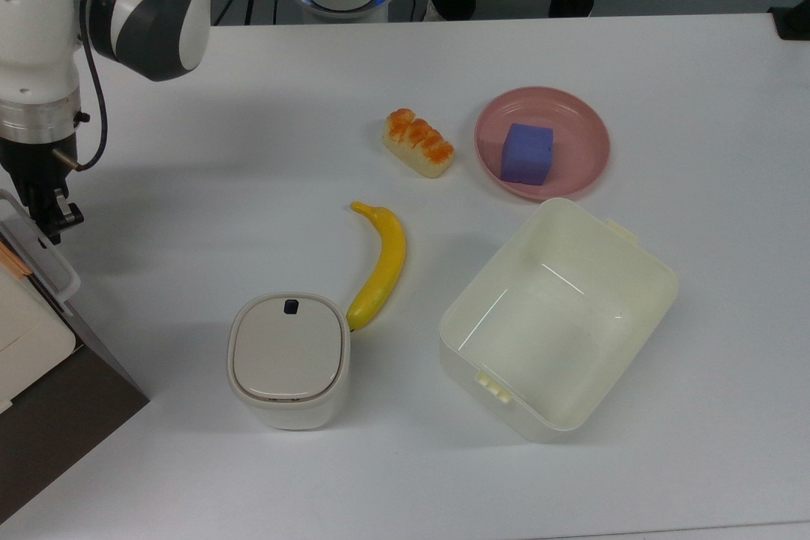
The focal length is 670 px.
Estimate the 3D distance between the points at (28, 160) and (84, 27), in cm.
14.3
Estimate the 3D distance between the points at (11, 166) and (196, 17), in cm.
23.9
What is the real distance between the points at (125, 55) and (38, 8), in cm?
9.4
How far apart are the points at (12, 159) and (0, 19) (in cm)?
15.8
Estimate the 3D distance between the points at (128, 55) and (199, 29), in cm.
7.1
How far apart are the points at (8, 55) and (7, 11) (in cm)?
4.0
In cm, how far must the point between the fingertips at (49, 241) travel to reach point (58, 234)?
2.6
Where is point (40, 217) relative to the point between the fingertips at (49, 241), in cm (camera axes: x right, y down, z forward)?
1.9, -2.3, -5.5
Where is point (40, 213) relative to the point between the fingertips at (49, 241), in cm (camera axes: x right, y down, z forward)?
2.2, -2.8, -6.1
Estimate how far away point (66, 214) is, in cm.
71.1
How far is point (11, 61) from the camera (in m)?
0.57
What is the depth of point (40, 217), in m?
0.74
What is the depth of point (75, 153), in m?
0.70
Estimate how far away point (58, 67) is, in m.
0.60
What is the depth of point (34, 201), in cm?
71.6
